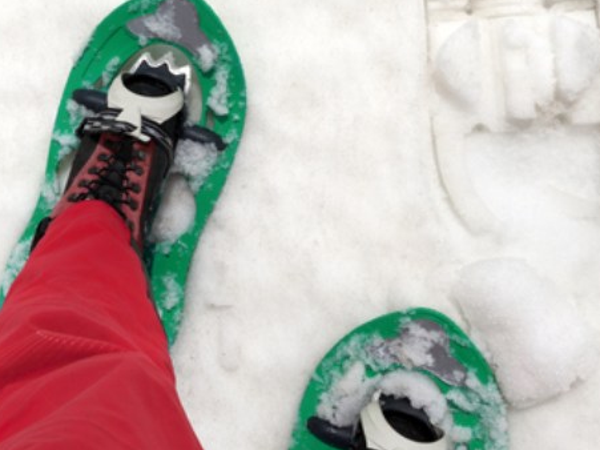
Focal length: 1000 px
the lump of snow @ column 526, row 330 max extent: 17.0cm
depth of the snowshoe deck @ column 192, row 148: 114.7cm
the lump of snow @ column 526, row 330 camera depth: 108.1cm
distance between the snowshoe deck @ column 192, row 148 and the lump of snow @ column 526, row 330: 41.7cm
